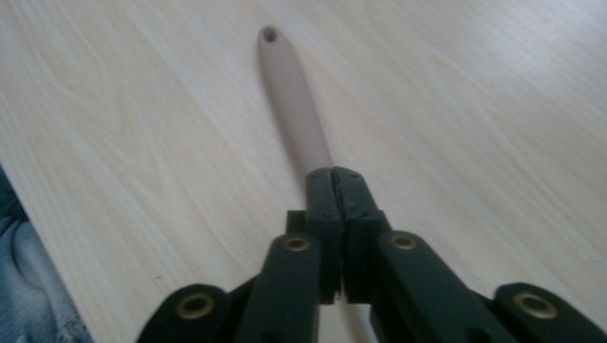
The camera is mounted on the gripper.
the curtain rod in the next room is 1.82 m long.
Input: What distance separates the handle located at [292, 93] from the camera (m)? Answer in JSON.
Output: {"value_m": 0.194}
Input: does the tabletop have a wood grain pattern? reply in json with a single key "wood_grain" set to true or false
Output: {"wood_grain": true}
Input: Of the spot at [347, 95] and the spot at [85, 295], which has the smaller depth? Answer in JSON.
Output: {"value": "spot at [85, 295]"}
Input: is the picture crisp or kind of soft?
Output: soft and a bit blurry
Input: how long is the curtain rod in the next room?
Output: 1.82 m
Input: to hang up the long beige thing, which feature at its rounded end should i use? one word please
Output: hole
